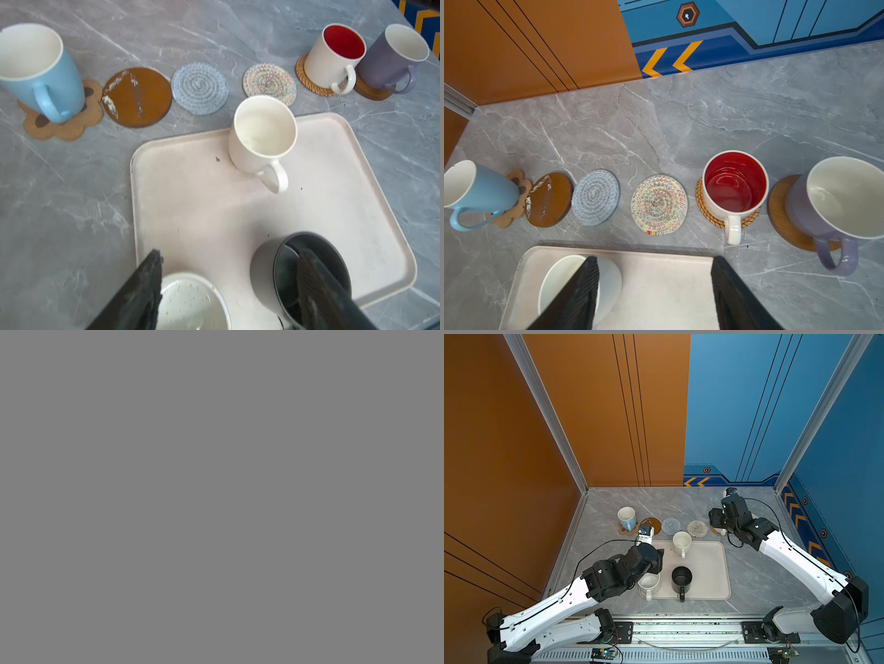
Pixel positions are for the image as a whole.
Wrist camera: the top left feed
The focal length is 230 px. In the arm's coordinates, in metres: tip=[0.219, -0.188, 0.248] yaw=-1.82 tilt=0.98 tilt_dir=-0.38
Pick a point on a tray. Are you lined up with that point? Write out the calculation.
Tray: at (195, 208)
Going straight down, the gripper lands at: (195, 268)
Gap right in the image ≈ -0.004 m
Gap up in the image ≈ 0.069 m
Image right, in the arm's axes = (cos(yaw), sin(yaw)) = (cos(-1.82), sin(-1.82)) = (-0.247, -0.969)
Image up, in the arm's axes = (-sin(yaw), cos(yaw)) = (0.969, -0.247)
Move = gap right × image right + gap up × image up = -0.004 × (-0.247, -0.969) + 0.069 × (0.969, -0.247) = (0.068, -0.013) m
Target = tip + move = (0.219, -0.188) + (0.068, -0.013) = (0.287, -0.201) m
Distance to move = √(0.068² + (-0.013)²) = 0.069 m
Lined up (within 0.02 m)? 0.069 ≥ 0.02, so no
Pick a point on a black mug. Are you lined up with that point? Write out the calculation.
Black mug: at (265, 272)
Going straight down, the gripper lands at: (195, 268)
Gap right in the image ≈ 0.071 m
Gap up in the image ≈ -0.005 m
Image right, in the arm's axes = (cos(yaw), sin(yaw)) = (cos(-1.82), sin(-1.82)) = (-0.247, -0.969)
Image up, in the arm's axes = (-sin(yaw), cos(yaw)) = (0.969, -0.247)
Move = gap right × image right + gap up × image up = 0.071 × (-0.247, -0.969) + (-0.005) × (0.969, -0.247) = (-0.022, -0.068) m
Target = tip + move = (0.219, -0.188) + (-0.022, -0.068) = (0.197, -0.256) m
Distance to move = √((-0.022)² + (-0.068)²) = 0.071 m
Lined up (within 0.02 m)? 0.071 ≥ 0.02, so no
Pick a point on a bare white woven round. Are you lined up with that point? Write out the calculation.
Bare white woven round: at (268, 83)
Going straight down, the gripper lands at: (195, 268)
Gap right in the image ≈ 0.123 m
Gap up in the image ≈ 0.294 m
Image right, in the arm's axes = (cos(yaw), sin(yaw)) = (cos(-1.82), sin(-1.82)) = (-0.247, -0.969)
Image up, in the arm's axes = (-sin(yaw), cos(yaw)) = (0.969, -0.247)
Move = gap right × image right + gap up × image up = 0.123 × (-0.247, -0.969) + 0.294 × (0.969, -0.247) = (0.255, -0.192) m
Target = tip + move = (0.219, -0.188) + (0.255, -0.192) = (0.474, -0.380) m
Distance to move = √(0.255² + (-0.192)²) = 0.319 m
Lined up (within 0.02 m)? 0.319 ≥ 0.02, so no
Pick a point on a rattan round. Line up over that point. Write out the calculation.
Rattan round: at (303, 76)
Going straight down, the gripper lands at: (195, 268)
Gap right in the image ≈ 0.198 m
Gap up in the image ≈ 0.323 m
Image right, in the arm's axes = (cos(yaw), sin(yaw)) = (cos(-1.82), sin(-1.82)) = (-0.247, -0.969)
Image up, in the arm's axes = (-sin(yaw), cos(yaw)) = (0.969, -0.247)
Move = gap right × image right + gap up × image up = 0.198 × (-0.247, -0.969) + 0.323 × (0.969, -0.247) = (0.264, -0.272) m
Target = tip + move = (0.219, -0.188) + (0.264, -0.272) = (0.483, -0.460) m
Distance to move = √(0.264² + (-0.272)²) = 0.379 m
Lined up already (within 0.02 m)? 0.379 ≥ 0.02, so no
